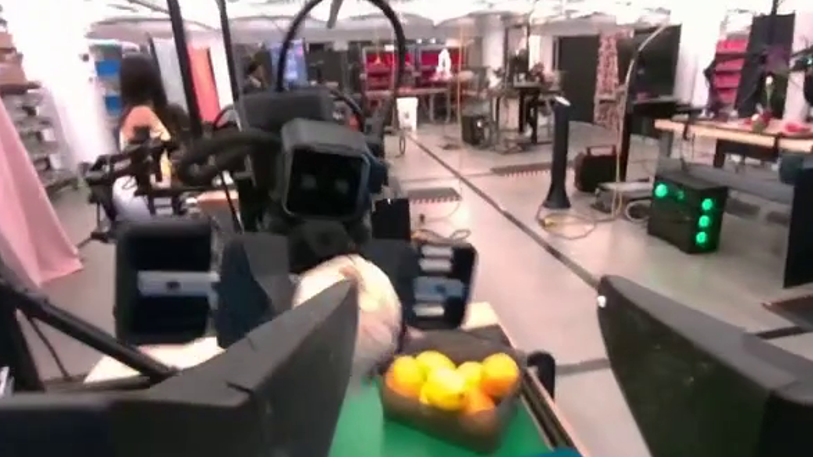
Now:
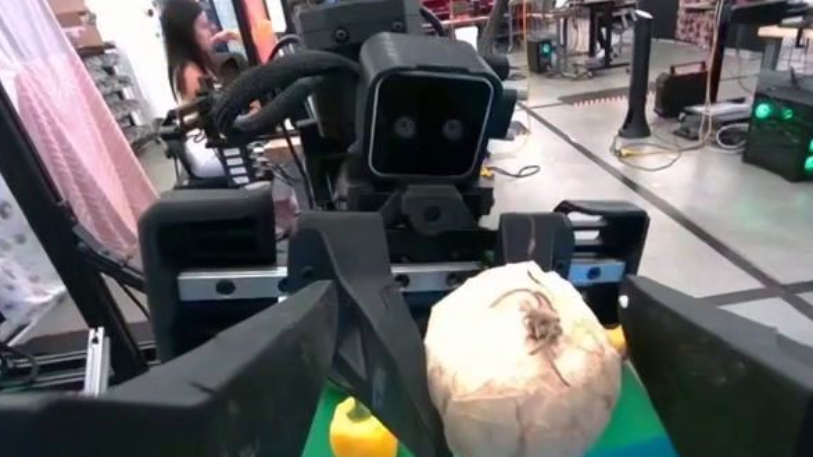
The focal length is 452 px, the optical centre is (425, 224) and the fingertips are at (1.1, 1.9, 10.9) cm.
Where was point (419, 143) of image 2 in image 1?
[318, 193]
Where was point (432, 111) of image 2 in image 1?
[327, 173]
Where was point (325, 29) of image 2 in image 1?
[260, 112]
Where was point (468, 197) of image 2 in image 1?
[352, 232]
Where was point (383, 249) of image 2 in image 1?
[285, 258]
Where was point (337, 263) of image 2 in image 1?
[253, 265]
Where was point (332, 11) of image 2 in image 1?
[265, 101]
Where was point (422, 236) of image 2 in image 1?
[318, 257]
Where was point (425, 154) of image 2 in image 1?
[322, 201]
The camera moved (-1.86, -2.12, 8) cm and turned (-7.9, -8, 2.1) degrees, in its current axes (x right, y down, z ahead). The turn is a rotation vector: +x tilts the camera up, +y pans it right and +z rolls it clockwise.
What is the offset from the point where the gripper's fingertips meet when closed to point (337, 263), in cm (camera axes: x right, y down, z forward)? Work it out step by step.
In image 1: (253, 265)
Lens distortion: small
With the camera's turn undone = (253, 265) rotated by (7.9, 8, -2.1) degrees = (323, 207)
Shift in y = 207 − 263 = -56 px
Pixels from centre = 207 − 224 = -17 px
Depth = (focal length × move down − pixels from centre × move ahead) ÷ shift = (452 × (-2.12) − (-17) × 8) ÷ (-56) = (-958.24 − (-136)) ÷ (-56) = -822.24 ÷ (-56) = 14.7 cm
Right of the camera = (x − centre x) × depth ÷ focal length = (337 − 425) × 14.7 ÷ 452 = -2.9 cm
Down from the camera = (y − centre y) × depth ÷ focal length = (263 − 224) × 14.7 ÷ 452 = 1.3 cm
Offset = (right, down, depth) − fingertips = (-2.9, 1.3, 14.7) − (1.1, 1.9, 10.9) = (-4.0, -0.6, 3.8) cm
Would closing now pinch that exact spot? no
